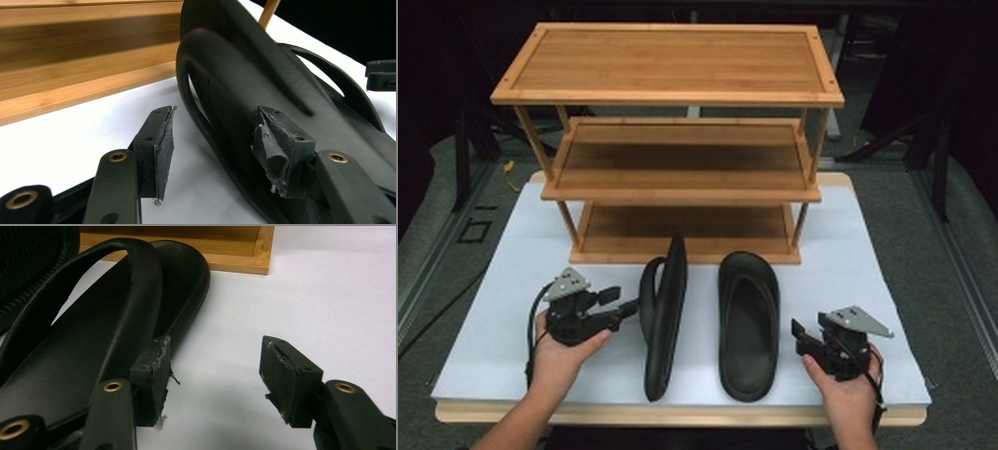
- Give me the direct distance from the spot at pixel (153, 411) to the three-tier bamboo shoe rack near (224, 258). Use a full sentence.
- The vector from the spot at pixel (153, 411) to the three-tier bamboo shoe rack near (224, 258) has a length of 20.7 cm.
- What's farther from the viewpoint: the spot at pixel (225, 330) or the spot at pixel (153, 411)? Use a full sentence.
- In terms of distance to the camera, between the spot at pixel (225, 330) and the spot at pixel (153, 411) the larger belongs to the spot at pixel (225, 330).
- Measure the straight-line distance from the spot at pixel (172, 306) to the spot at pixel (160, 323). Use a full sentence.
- The straight-line distance between the spot at pixel (172, 306) and the spot at pixel (160, 323) is 2.1 cm.
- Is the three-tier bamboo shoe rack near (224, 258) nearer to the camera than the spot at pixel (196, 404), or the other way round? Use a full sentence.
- For the spot at pixel (196, 404) versus the three-tier bamboo shoe rack near (224, 258), closer to the camera is the spot at pixel (196, 404).
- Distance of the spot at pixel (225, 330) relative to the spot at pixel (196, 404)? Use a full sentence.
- The segment joining the spot at pixel (196, 404) and the spot at pixel (225, 330) has a length of 7.1 cm.
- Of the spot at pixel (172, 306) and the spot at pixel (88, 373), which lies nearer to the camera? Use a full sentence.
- Weighing the spot at pixel (172, 306) against the spot at pixel (88, 373) for camera distance, the nearer is the spot at pixel (88, 373).
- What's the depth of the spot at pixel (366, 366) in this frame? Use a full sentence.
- Measured from the camera, the spot at pixel (366, 366) is 14.5 cm away.
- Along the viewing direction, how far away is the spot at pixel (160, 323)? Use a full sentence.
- In camera coordinates, the spot at pixel (160, 323) has a depth of 17.1 cm.
